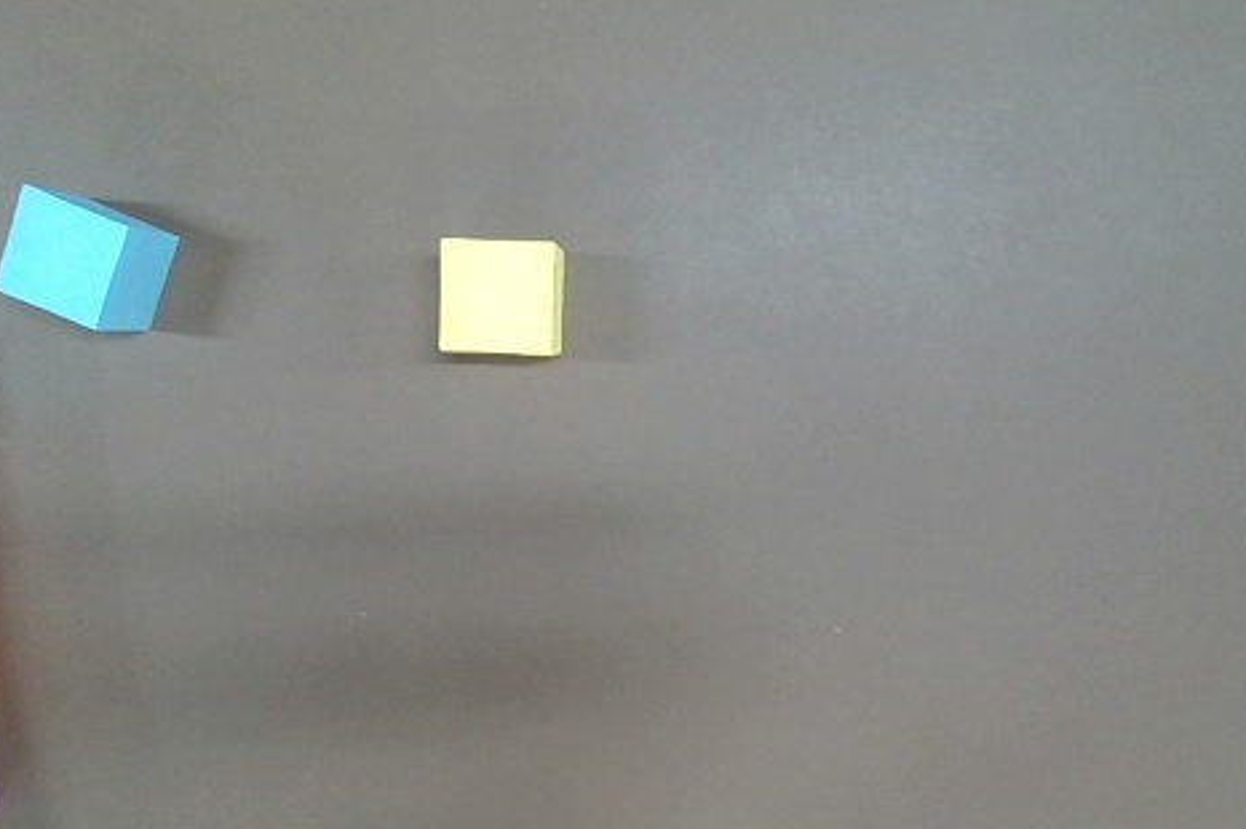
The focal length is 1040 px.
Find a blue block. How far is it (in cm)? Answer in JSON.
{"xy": [81, 260], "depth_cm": 55.2}
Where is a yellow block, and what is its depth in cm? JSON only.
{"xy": [501, 287], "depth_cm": 55.6}
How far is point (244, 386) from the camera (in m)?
0.625
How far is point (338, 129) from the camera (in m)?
0.597
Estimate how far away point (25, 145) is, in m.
0.598
